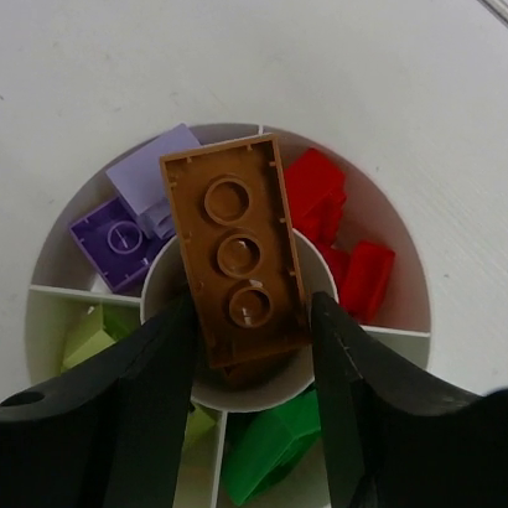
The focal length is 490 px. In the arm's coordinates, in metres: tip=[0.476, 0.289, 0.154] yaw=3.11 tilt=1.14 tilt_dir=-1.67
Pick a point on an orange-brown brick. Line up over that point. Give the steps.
Orange-brown brick: at (236, 257)
Going straight down, the gripper lands at: (254, 304)
Error right in the image: about -0.006 m
Error up in the image: about 0.012 m
Image right, in the arm's axes = (cos(yaw), sin(yaw)) = (cos(3.11), sin(3.11)) = (-1.000, 0.032)
Image up, in the arm's axes = (-sin(yaw), cos(yaw)) = (-0.032, -1.000)
Move = error right * image right + error up * image up = -0.006 * (-1.000, 0.032) + 0.012 * (-0.032, -1.000) = (0.006, -0.012) m
Target = tip + move = (0.476, 0.289) + (0.006, -0.012) = (0.482, 0.277) m
Length of the move = sqrt(0.006^2 + (-0.012)^2) = 0.013 m
Lined up before the move (within 0.02 m)? 0.013 < 0.02, so yes
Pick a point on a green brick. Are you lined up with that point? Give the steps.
Green brick: at (269, 435)
Going straight down, the gripper lands at: (254, 304)
Error right in the image: about 0.008 m
Error up in the image: about -0.041 m
Image right, in the arm's axes = (cos(yaw), sin(yaw)) = (cos(3.11), sin(3.11)) = (-1.000, 0.032)
Image up, in the arm's axes = (-sin(yaw), cos(yaw)) = (-0.032, -1.000)
Move = error right * image right + error up * image up = 0.008 * (-1.000, 0.032) + (-0.041) * (-0.032, -1.000) = (-0.007, 0.041) m
Target = tip + move = (0.476, 0.289) + (-0.007, 0.041) = (0.469, 0.330) m
Length of the move = sqrt((-0.007)^2 + 0.041^2) = 0.042 m
Lined up (within 0.02 m)? 0.042 >= 0.02, so no
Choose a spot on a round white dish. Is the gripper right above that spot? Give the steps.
Round white dish: at (418, 311)
Going straight down, the gripper lands at: (254, 304)
Error right in the image: about 0.067 m
Error up in the image: about 0.002 m
Image right, in the arm's axes = (cos(yaw), sin(yaw)) = (cos(3.11), sin(3.11)) = (-1.000, 0.032)
Image up, in the arm's axes = (-sin(yaw), cos(yaw)) = (-0.032, -1.000)
Move = error right * image right + error up * image up = 0.067 * (-1.000, 0.032) + 0.002 * (-0.032, -1.000) = (-0.067, 0.000) m
Target = tip + move = (0.476, 0.289) + (-0.067, 0.000) = (0.409, 0.289) m
Length of the move = sqrt((-0.067)^2 + 0.000^2) = 0.067 m
Lined up (within 0.02 m)? 0.067 >= 0.02, so no
